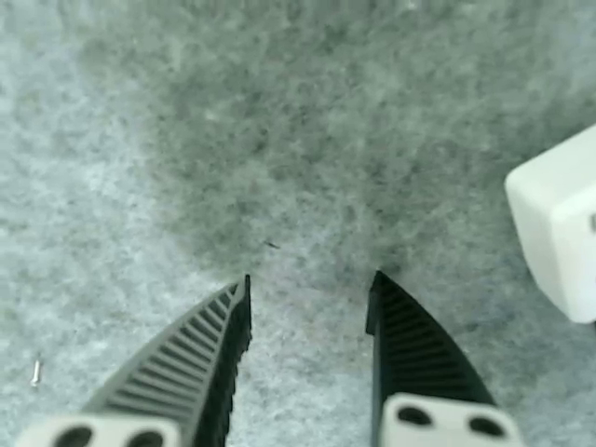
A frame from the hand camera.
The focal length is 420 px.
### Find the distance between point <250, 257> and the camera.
119 mm.

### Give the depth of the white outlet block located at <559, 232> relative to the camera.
94 mm.

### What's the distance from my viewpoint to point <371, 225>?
117 mm.

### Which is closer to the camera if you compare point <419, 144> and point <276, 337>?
Point <419, 144>.

